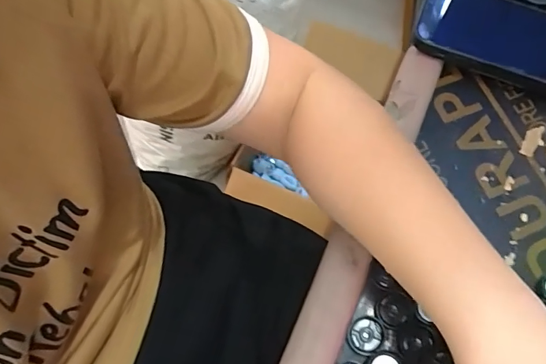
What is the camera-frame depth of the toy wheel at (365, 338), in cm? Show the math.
Edges: (365, 316), (365, 355)
True size parallel to the image plane ≈ 2.6 cm
Size in the image = 355 − 316 = 39 px
Focal length ≈ 420 px
Depth = focal length × true size / size in the image = 420 × 2.6 / 39 = 28.0 cm
